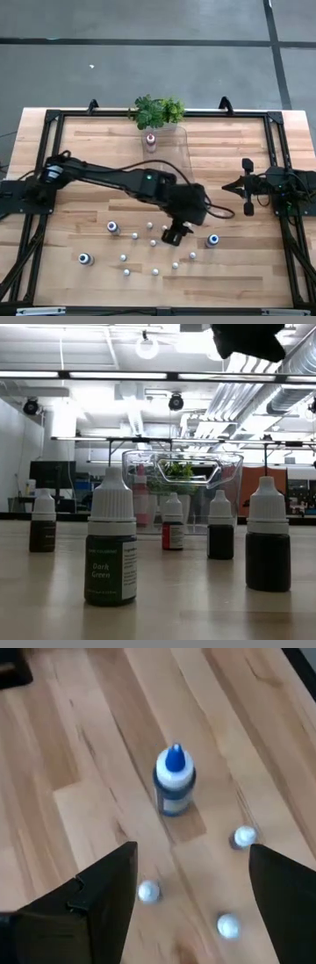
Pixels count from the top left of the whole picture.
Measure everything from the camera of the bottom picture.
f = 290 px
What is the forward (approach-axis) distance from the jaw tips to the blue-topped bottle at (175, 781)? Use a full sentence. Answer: Along where the gripper points, the separation between its tips and the blue-topped bottle at (175, 781) is 10.2 cm.
